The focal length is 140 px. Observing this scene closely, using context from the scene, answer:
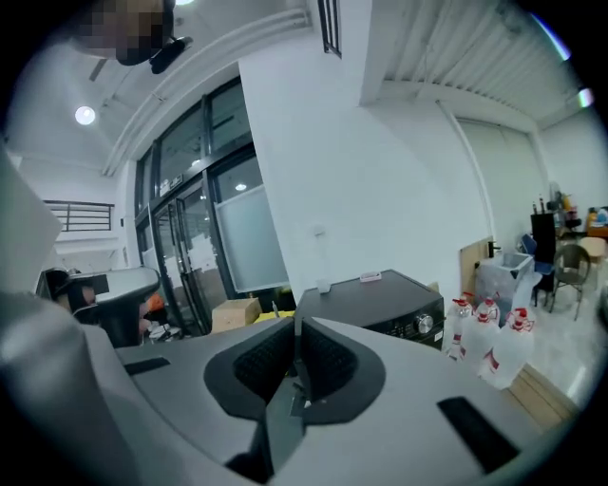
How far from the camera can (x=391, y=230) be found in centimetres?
111.4

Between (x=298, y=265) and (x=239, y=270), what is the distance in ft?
3.036

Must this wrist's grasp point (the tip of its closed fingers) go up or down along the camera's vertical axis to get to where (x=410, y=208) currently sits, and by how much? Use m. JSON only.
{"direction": "up", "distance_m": 0.387}

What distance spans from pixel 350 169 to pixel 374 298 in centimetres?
108.6

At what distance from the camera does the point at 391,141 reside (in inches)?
41.26

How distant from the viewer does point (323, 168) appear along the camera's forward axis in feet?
3.901

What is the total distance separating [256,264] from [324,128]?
166.8cm

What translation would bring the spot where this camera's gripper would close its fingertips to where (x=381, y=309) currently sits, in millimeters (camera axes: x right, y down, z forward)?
(302, 178, 349)

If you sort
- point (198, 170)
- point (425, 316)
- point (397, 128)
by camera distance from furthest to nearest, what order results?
point (198, 170) > point (397, 128) > point (425, 316)

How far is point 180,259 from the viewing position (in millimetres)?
1946

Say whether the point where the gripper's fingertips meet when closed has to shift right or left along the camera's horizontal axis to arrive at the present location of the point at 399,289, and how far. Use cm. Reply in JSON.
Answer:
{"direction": "right", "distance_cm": 44.4}

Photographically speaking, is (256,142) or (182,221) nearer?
(256,142)

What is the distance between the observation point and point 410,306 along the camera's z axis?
1.322ft

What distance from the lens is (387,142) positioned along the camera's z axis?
105.8cm

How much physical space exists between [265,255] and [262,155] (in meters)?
1.117

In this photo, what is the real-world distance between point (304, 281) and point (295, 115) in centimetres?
168.3

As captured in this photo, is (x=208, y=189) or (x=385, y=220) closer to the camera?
(x=385, y=220)

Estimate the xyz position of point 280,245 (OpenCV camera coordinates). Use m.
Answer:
(-0.174, -0.006, 1.297)

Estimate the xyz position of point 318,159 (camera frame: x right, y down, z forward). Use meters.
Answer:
(0.172, -0.786, 1.189)

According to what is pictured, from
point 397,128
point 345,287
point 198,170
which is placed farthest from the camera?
point 198,170

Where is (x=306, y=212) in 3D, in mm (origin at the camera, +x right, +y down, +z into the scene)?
(58, -300, 1249)

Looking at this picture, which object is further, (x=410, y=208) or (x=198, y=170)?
(x=198, y=170)

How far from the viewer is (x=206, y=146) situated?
5.705ft

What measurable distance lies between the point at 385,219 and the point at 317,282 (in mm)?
830

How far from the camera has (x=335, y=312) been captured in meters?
0.552

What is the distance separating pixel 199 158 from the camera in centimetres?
176.5

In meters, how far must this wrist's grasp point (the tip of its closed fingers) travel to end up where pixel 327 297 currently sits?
0.682
